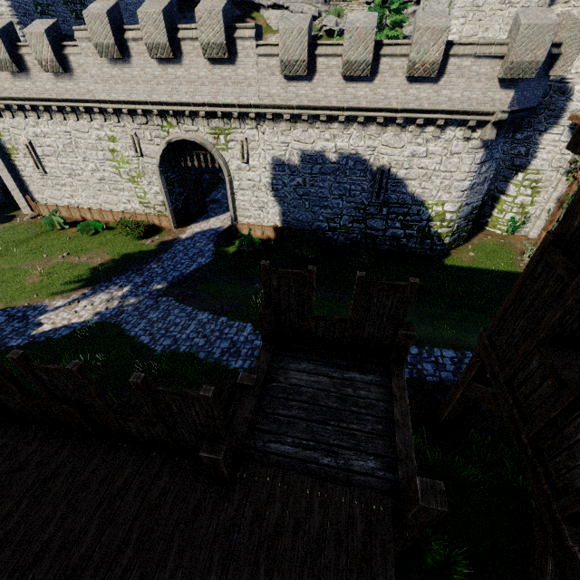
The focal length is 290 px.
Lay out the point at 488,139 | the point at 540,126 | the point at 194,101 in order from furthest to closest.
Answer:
1. the point at 540,126
2. the point at 194,101
3. the point at 488,139

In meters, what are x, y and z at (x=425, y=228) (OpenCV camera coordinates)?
(8.72, -3.94, 18.67)

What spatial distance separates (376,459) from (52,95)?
25281mm

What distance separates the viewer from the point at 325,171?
58.2 ft

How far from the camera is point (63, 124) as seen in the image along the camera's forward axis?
19.2m

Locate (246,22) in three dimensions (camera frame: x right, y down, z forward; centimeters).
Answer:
(-627, -3899, 4222)

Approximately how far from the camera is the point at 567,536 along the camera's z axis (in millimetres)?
3346

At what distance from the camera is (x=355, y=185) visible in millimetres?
17875

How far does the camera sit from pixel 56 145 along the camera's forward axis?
2030 centimetres

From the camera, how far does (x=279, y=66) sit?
14562 mm

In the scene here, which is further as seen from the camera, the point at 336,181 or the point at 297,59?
the point at 336,181

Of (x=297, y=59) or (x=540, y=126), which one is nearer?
(x=297, y=59)

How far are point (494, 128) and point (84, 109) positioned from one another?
23.5 meters

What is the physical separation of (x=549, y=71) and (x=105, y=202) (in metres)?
28.4

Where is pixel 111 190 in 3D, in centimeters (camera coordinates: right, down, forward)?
(-1339, -743, 2170)

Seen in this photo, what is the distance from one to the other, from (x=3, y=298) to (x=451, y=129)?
26.0m

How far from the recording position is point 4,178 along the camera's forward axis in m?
22.4

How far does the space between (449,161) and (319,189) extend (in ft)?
24.2

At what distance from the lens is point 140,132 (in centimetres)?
1852

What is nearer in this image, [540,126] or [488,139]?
[488,139]

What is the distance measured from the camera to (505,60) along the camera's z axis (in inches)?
497

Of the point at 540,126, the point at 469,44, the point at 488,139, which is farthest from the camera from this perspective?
the point at 540,126

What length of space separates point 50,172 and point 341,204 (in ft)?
71.5
